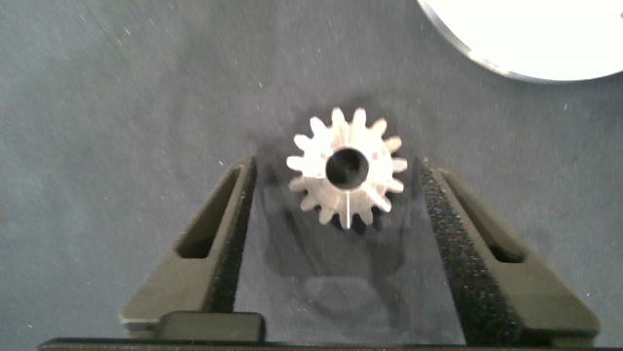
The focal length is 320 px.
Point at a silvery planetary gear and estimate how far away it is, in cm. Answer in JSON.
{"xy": [347, 166], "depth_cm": 12.9}
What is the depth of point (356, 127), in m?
0.11
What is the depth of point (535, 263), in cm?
7.8
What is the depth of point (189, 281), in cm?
7.1
